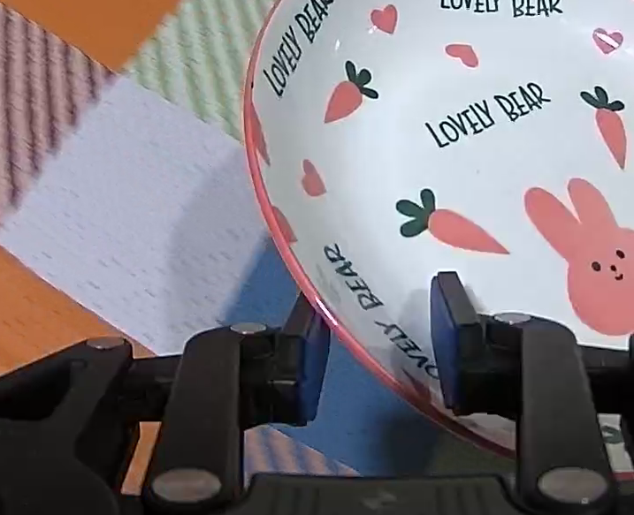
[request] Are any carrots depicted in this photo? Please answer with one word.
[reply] Yes
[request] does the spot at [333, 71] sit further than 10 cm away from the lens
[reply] yes
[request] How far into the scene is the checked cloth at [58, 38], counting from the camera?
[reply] 36.0 cm
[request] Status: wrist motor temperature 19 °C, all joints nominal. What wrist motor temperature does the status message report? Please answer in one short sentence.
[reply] The reported wrist motor temperature is 19 °C.
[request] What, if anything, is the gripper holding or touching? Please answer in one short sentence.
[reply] The gripper does not appear to be gripping anything, as its jaws are open on either side of the dish's rim.
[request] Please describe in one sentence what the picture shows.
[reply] The picture shows a black two-fingered gripper at the pink rim of a white dish decorated with carrots, hearts, a pink rabbit and the words "LOVELY BEAR", resting on a multicoloured patchwork cloth.
